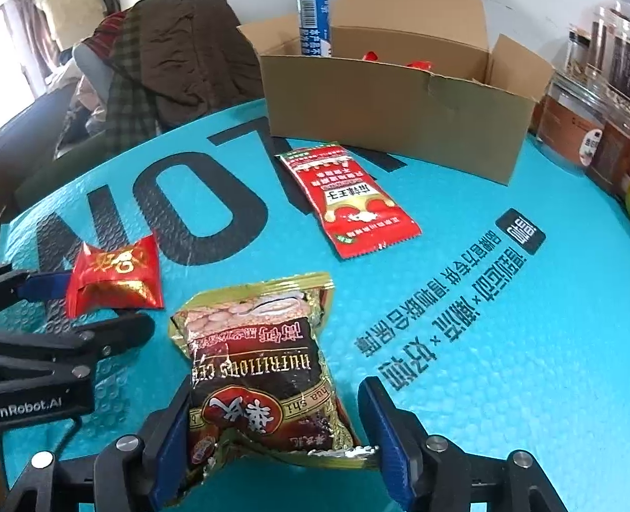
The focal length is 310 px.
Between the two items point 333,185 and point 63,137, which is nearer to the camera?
point 333,185

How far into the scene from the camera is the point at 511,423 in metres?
0.113

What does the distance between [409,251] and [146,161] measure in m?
0.263

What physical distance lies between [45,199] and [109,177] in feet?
0.292

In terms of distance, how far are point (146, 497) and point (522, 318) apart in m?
0.194

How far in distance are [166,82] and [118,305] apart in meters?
0.700

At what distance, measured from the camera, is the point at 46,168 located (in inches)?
25.97

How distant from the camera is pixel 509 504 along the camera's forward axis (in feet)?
0.145

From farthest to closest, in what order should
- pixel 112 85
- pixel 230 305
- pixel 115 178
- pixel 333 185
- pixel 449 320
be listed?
pixel 112 85
pixel 115 178
pixel 333 185
pixel 449 320
pixel 230 305

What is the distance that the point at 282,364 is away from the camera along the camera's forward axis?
3.70 inches

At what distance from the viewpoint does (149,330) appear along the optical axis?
14.5cm

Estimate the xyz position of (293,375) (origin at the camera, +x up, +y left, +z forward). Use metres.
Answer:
(-0.037, 0.006, 0.092)

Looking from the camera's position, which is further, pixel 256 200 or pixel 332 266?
pixel 256 200

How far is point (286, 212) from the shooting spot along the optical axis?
213mm

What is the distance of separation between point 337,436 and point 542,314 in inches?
6.01

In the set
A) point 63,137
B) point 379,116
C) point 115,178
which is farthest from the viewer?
point 63,137

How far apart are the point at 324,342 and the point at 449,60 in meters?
0.424

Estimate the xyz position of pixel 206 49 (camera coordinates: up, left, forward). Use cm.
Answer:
(56.7, 26.7, 66.3)

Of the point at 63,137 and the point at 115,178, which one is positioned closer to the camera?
the point at 115,178

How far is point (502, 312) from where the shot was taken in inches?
6.12

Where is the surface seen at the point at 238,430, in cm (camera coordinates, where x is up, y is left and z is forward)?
(-5.3, 2.3, 8.2)

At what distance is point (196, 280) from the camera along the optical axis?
0.175 metres

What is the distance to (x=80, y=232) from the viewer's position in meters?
0.210
